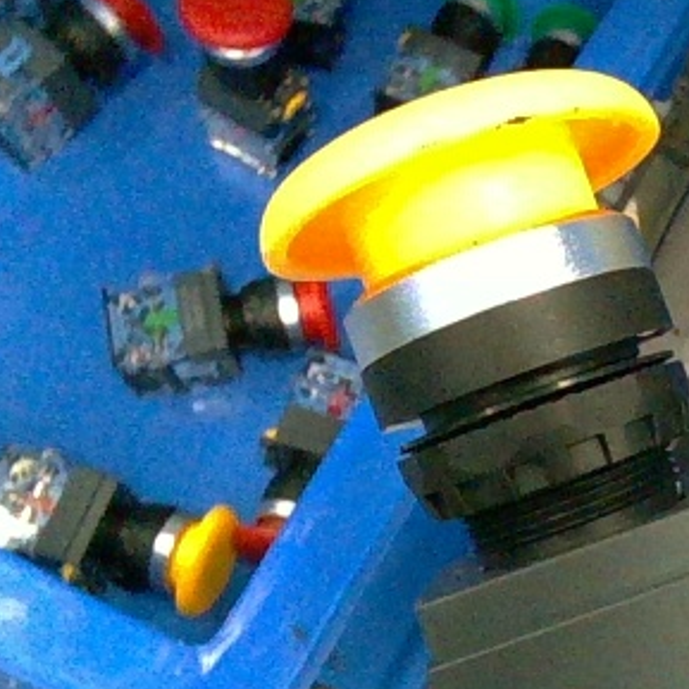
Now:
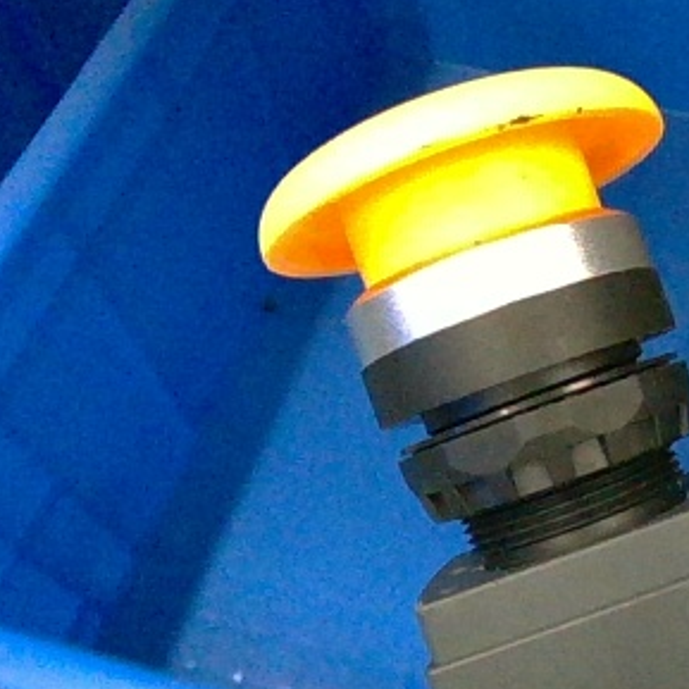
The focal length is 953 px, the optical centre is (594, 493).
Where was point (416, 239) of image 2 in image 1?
moved
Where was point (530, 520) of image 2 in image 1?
moved
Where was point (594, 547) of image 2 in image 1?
moved
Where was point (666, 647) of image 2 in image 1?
moved
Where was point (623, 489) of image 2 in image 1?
moved
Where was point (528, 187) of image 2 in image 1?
moved
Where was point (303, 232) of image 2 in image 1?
on the gripper
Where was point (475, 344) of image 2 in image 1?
moved
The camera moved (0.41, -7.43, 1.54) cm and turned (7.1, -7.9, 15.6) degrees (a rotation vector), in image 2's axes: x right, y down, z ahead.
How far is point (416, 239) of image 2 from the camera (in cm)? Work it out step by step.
Same point in image 1: it moved, so can't triangulate
Estimated depth ≈ 8.0 cm
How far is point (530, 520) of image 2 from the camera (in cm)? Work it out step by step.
Same point in image 1: it moved, so can't triangulate
Estimated depth ≈ 8.3 cm
